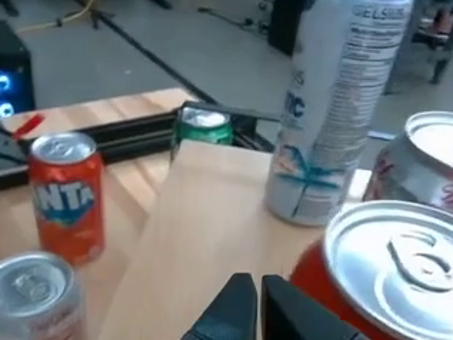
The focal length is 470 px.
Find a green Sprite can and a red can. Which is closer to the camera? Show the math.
Green Sprite can: pixel (202, 125), depth ≈ 47.8 cm
Red can: pixel (65, 160), depth ≈ 40.0 cm
Comparison: 40.0 < 47.8
Closer to the camera: red can
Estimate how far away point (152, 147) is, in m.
0.654
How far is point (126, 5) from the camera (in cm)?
421.5
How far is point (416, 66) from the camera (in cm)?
349.9
